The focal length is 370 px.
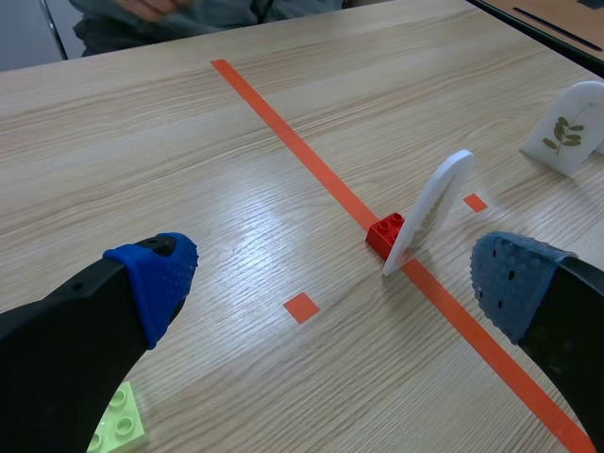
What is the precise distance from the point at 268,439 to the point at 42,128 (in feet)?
1.124

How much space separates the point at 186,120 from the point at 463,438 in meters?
0.367

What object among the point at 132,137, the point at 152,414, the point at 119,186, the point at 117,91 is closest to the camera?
the point at 152,414

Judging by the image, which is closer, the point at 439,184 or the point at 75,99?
the point at 439,184

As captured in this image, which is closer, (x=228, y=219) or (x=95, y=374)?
(x=95, y=374)

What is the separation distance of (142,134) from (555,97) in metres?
0.544

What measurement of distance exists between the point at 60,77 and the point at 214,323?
1.098ft

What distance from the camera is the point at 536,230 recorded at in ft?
1.180

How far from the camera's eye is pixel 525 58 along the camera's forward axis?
1.894 feet

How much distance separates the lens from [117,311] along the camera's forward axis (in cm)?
8.3

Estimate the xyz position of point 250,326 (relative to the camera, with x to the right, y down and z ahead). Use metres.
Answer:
(-0.039, 0.065, 0.263)

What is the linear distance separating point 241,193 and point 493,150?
29.6 cm

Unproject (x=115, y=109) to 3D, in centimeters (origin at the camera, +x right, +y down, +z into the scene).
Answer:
(-19.5, -12.8, 37.8)

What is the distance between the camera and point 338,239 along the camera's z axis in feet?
1.047

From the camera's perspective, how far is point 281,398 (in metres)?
0.238

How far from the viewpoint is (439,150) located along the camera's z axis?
1.353 ft

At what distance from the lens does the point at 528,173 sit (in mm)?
410

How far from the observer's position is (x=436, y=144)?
0.417 meters

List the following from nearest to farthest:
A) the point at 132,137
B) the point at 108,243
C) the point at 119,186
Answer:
the point at 108,243 → the point at 119,186 → the point at 132,137

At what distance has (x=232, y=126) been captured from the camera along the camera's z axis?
1.268 ft

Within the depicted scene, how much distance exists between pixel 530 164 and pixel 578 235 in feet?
0.327

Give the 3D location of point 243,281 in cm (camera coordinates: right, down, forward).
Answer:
(-4.7, 3.6, 28.3)

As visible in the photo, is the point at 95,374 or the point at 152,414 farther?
the point at 152,414
